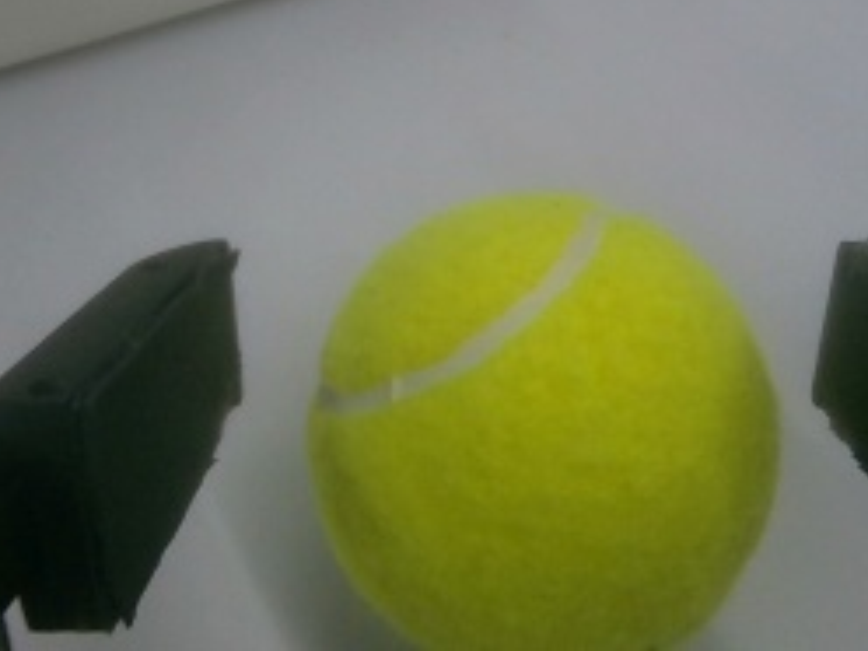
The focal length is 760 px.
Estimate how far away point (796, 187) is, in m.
0.196
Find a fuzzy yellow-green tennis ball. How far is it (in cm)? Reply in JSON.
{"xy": [540, 421], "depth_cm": 8.3}
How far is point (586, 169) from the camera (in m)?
0.192
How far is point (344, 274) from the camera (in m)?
0.165
